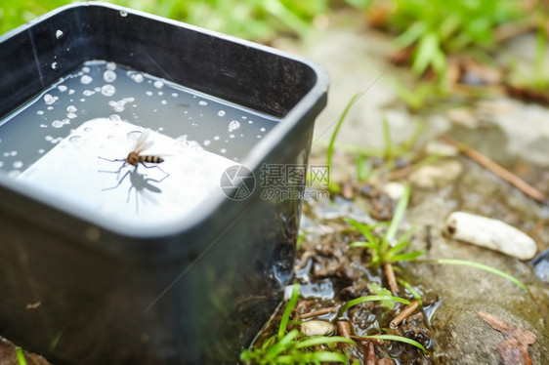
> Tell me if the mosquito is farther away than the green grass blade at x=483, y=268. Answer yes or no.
no
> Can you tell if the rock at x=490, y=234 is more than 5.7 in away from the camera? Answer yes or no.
yes
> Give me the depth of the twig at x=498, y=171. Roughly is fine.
10 in
